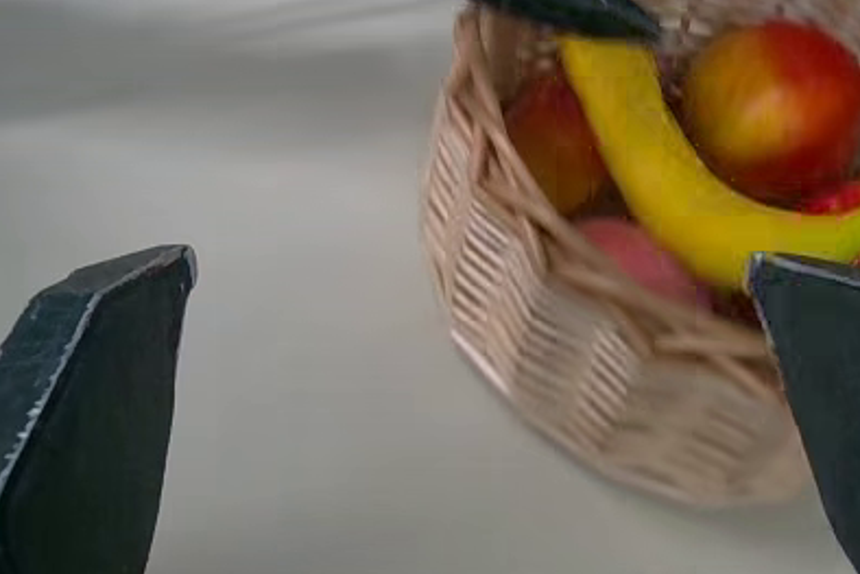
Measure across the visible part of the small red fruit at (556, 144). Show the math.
Real span ≈ 4.9 cm
Edges: (526, 84), (585, 201)
Span in pixels = √((585 - 526)² + (201 - 84)²) = 131 px
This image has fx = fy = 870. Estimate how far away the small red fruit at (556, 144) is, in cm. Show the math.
Distance from the camera = focal length × real span / span in pixels = 870 × 4.9 / 131 = 32.5 cm
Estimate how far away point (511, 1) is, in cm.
22.3
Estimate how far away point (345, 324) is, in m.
0.32
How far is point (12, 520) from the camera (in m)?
0.06
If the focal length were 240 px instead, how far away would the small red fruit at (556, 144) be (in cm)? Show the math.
Distance from the camera = focal length × real span / span in pixels = 240 × 4.9 / 131 = 9.0 cm
